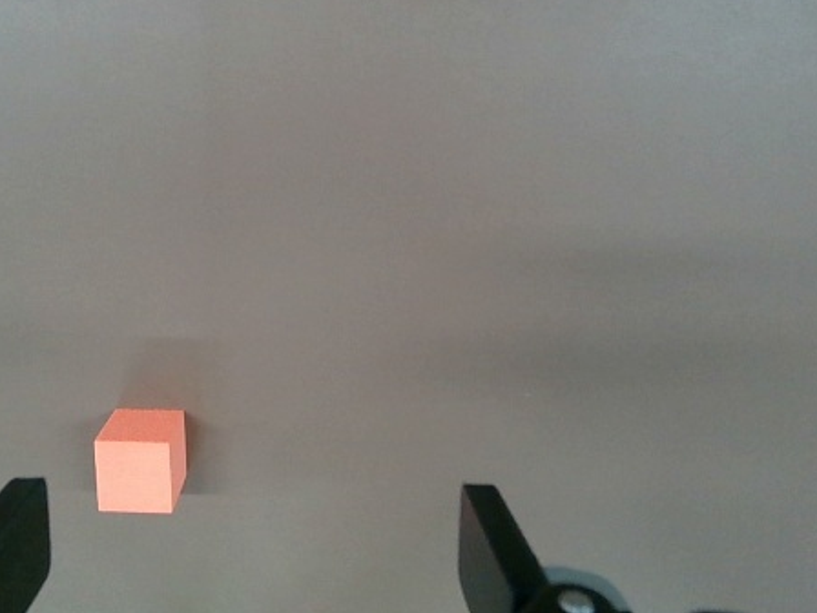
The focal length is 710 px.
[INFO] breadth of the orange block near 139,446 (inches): 2.8
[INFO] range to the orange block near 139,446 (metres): 0.555
